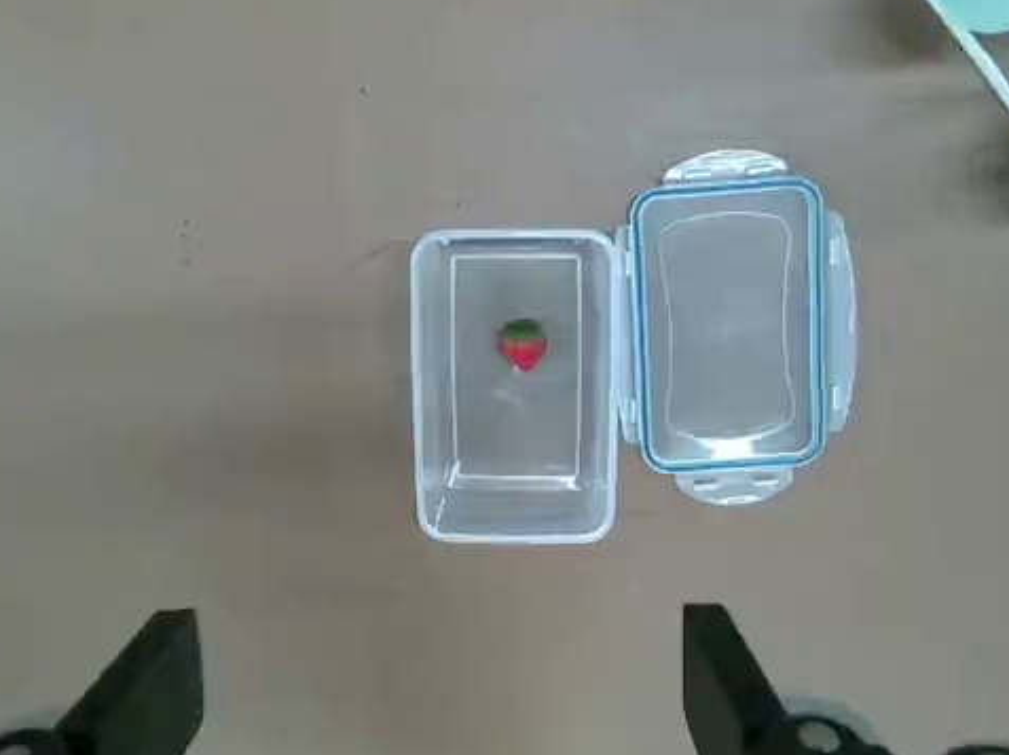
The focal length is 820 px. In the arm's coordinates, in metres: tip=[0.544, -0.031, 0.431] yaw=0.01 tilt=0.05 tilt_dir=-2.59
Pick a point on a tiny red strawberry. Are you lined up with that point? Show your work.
Tiny red strawberry: pixel (523, 345)
Going straight down, the gripper lands at: (511, 316)
Offset right in the image ≈ 0.009 m
Offset up in the image ≈ -0.016 m
Image right, in the arm's axes = (cos(yaw), sin(yaw)) = (cos(0.01), sin(0.01)) = (1.000, 0.010)
Image up, in the arm's axes = (-sin(yaw), cos(yaw)) = (-0.010, 1.000)
Move = offset right × image right + offset up × image up = 0.009 × (1.000, 0.010) + (-0.016) × (-0.010, 1.000) = (0.009, -0.016) m
New position = tip + move = (0.544, -0.031) + (0.009, -0.016) = (0.553, -0.047) m
Distance to move = √(0.009² + (-0.016)²) = 0.018 m
Lined up (within 0.02 m)? 0.018 < 0.02, so yes
